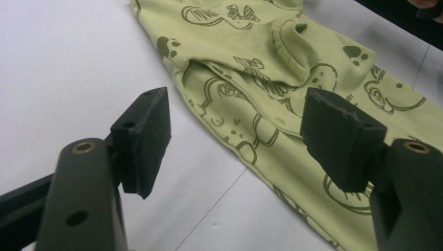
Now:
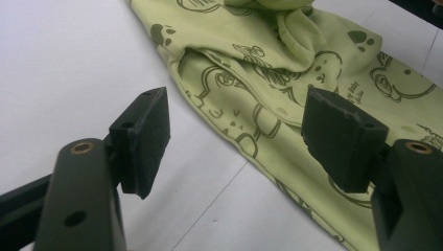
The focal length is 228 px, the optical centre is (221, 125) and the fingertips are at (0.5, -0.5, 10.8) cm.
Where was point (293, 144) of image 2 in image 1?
[290, 153]
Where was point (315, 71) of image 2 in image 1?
[311, 83]
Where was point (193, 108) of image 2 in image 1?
[196, 116]
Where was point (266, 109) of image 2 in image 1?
[265, 118]
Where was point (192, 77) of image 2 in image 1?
[195, 88]
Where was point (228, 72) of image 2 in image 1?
[229, 83]
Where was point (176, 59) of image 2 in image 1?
[180, 70]
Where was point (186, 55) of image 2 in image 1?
[190, 67]
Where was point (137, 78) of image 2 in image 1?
[142, 88]
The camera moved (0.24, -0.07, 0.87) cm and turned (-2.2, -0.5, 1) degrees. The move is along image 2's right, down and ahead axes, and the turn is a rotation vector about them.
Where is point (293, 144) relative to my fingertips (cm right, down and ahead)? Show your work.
Match in image 1: (290, 153)
Lens distortion: small
Corrected for the turn = (290, 153) rotated by (2.2, 0.5, -1) degrees = (292, 143)
Disparity in x = 292 − 293 = -1 px, too small to triangulate
Depth ≈ 15.2 cm
Right of the camera = (x − centre x) × depth ÷ focal length = (293 − 221) × 15.2 ÷ 228 = 4.8 cm
Down from the camera = (y − centre y) × depth ÷ focal length = (144 − 125) × 15.2 ÷ 228 = 1.3 cm
Offset = (right, down, depth) − fingertips = (4.8, 1.3, 15.2) − (0.5, -0.5, 10.8) = (4.3, 1.8, 4.4) cm
Between the fingers? no
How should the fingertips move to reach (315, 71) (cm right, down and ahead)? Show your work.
Match in image 1: (311, 83)
Lens distortion: small
Corrected for the turn = (311, 83) rotated by (2.2, 0.5, -1) degrees = (313, 72)
Disparity in x = 313 − 315 = -2 px, too small to triangulate
Depth ≈ 20.9 cm
Right of the camera = (x − centre x) × depth ÷ focal length = (315 − 221) × 20.9 ÷ 228 = 8.6 cm
Down from the camera = (y − centre y) × depth ÷ focal length = (71 − 125) × 20.9 ÷ 228 = -4.9 cm
Offset = (right, down, depth) − fingertips = (8.6, -4.9, 20.9) − (0.5, -0.5, 10.8) = (8.1, -4.4, 10.1) cm
Between the fingers? no
